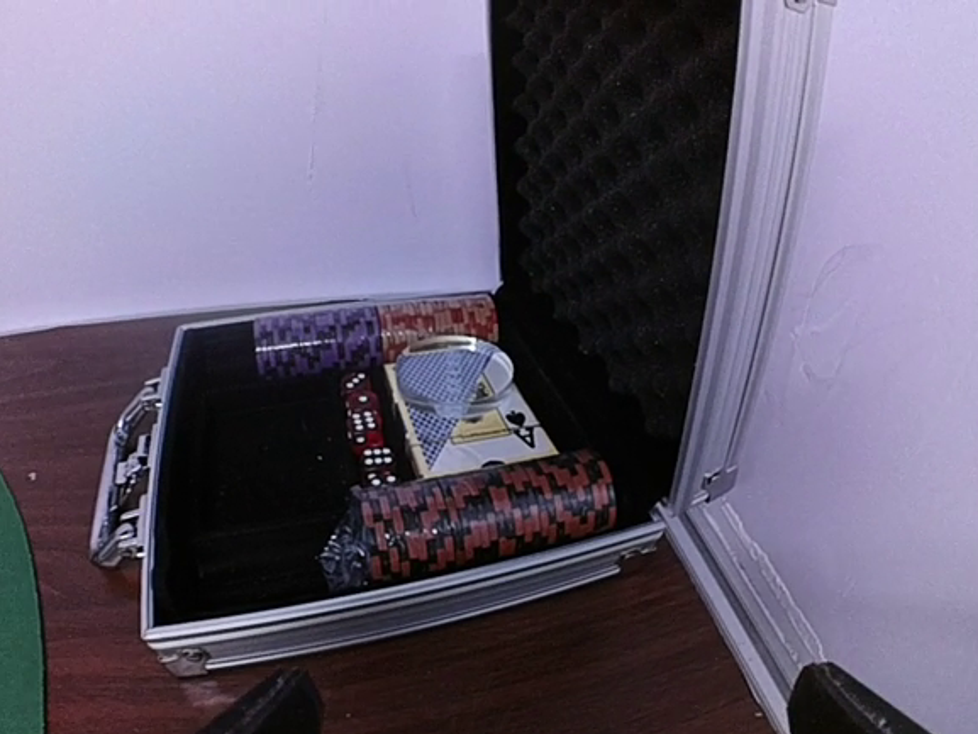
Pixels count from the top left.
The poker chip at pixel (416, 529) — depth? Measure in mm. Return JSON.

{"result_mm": 199}

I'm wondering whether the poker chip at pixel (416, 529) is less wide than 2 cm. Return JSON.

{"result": false}

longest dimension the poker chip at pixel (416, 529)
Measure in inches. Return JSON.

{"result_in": 4.6}

